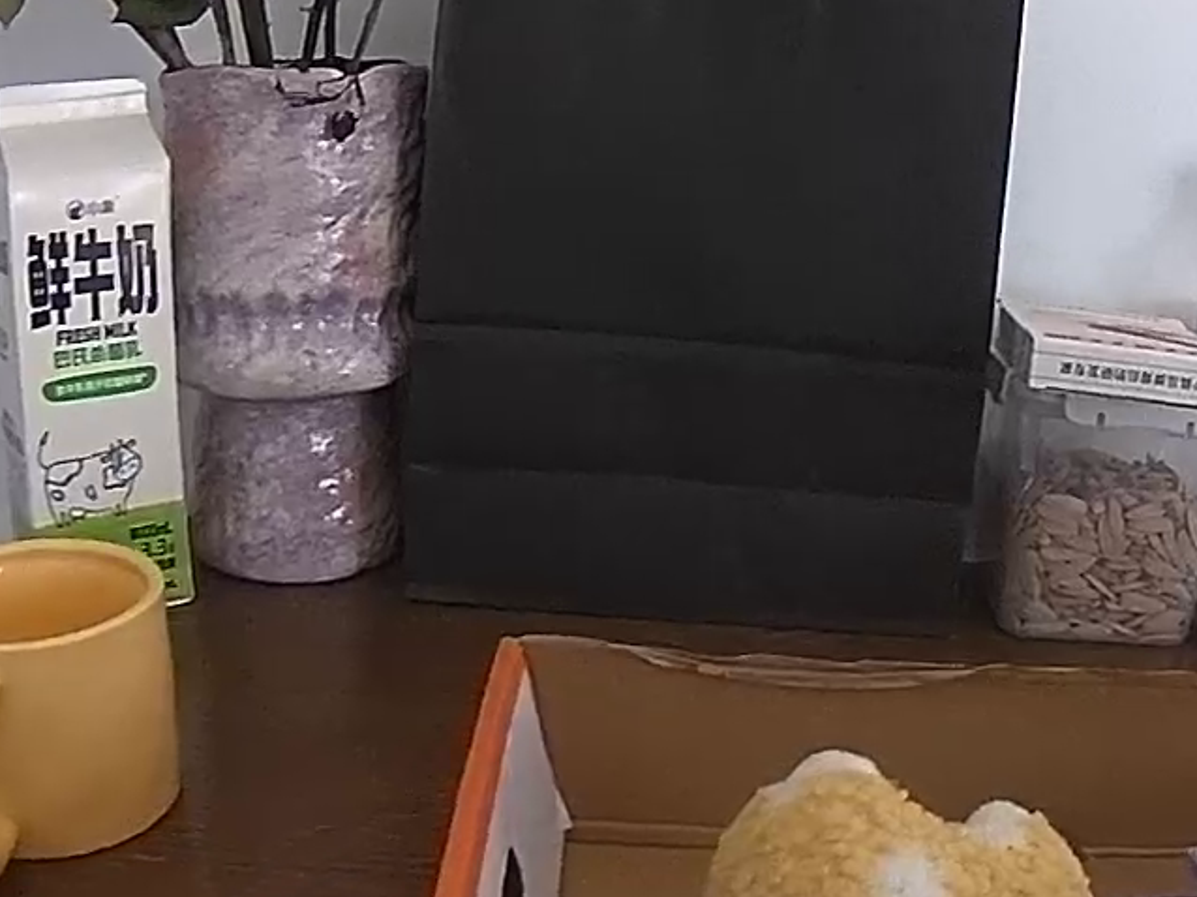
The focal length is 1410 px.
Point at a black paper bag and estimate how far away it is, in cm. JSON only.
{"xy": [710, 233], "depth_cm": 59.1}
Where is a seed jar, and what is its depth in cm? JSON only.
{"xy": [1100, 513], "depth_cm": 62.6}
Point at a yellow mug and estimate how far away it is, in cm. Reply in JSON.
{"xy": [34, 700], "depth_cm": 38.5}
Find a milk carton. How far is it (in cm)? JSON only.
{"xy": [90, 325], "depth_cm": 53.9}
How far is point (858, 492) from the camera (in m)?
0.625
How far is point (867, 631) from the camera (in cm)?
64.2
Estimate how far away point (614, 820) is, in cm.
45.0
